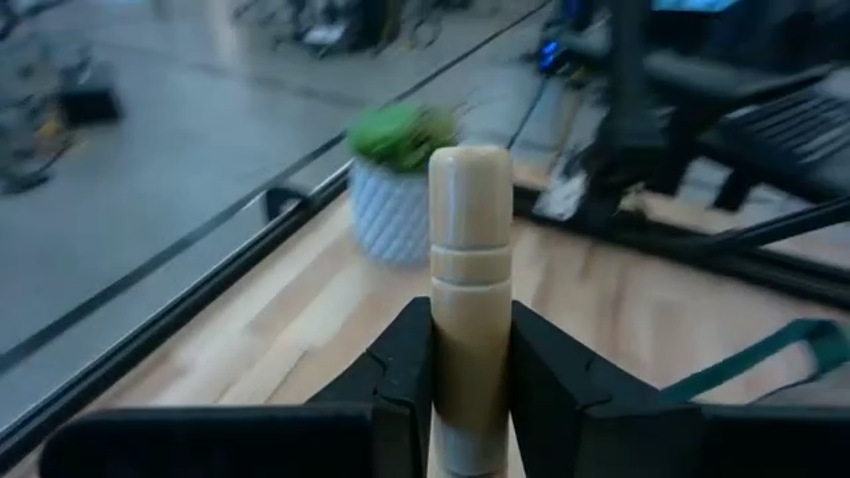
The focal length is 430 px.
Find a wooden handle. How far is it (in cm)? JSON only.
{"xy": [470, 174], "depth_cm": 8.1}
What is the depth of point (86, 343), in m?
1.411
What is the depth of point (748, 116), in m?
0.759
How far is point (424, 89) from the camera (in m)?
3.498
